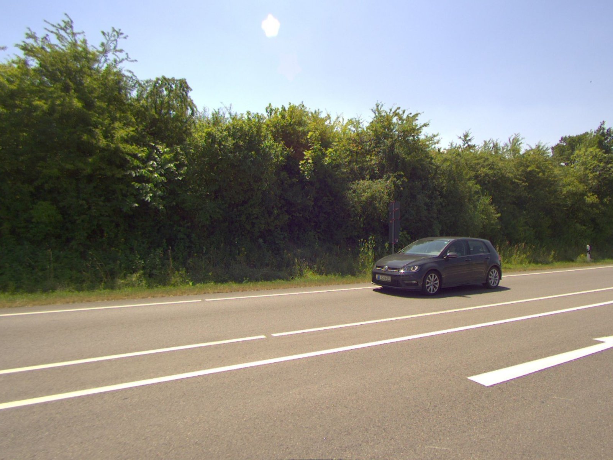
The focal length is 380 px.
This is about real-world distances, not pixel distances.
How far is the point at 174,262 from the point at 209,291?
3.54m

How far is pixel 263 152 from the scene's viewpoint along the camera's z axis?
46.4 ft

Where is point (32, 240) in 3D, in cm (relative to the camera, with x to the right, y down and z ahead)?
(-821, 30, 1158)

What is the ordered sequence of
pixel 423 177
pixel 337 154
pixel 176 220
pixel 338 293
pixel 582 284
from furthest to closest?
pixel 423 177, pixel 337 154, pixel 176 220, pixel 582 284, pixel 338 293

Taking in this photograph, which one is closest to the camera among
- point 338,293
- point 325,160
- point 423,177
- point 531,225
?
point 338,293

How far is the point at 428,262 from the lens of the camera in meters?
9.73

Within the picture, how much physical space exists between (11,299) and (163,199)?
553 centimetres

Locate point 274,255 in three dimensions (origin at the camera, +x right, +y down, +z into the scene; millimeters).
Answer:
(-1155, 868, 13682)

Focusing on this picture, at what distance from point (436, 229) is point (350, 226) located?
5.76m

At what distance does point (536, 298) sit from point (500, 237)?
15.6 metres

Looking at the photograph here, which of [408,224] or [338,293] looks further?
[408,224]

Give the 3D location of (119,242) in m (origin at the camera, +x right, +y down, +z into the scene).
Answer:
(-6.00, 0.39, 12.29)

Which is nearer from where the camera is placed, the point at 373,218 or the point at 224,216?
the point at 224,216

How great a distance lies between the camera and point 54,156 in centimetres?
1202

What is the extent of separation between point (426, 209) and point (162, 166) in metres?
12.7

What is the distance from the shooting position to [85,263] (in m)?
11.3

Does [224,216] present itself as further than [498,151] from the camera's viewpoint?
No

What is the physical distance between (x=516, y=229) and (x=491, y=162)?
421 cm

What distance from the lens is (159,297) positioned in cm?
848

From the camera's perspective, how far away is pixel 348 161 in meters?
19.1

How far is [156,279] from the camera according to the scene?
11.1m

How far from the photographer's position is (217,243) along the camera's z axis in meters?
13.9

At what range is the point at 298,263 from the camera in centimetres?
1357
